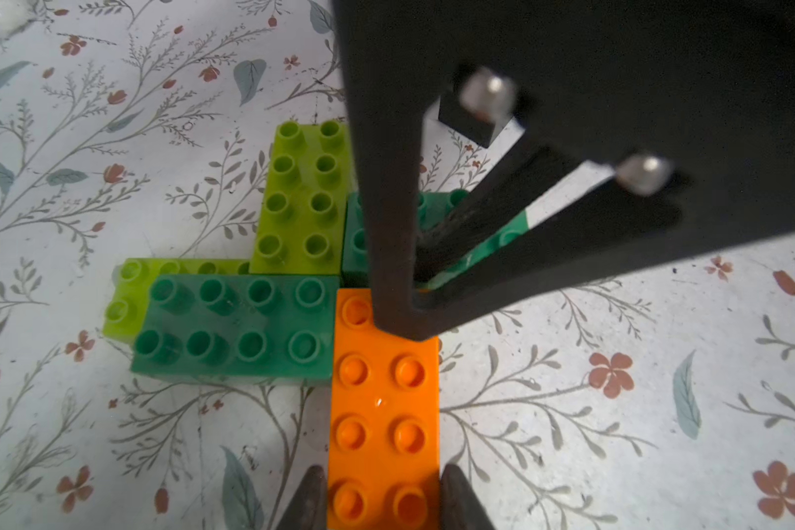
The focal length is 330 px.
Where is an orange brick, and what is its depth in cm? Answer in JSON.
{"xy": [383, 429], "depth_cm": 8.6}
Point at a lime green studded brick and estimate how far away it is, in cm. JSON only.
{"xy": [298, 246], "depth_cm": 11.2}
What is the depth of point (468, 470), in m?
0.12
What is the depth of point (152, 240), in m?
0.16
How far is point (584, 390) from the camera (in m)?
0.13
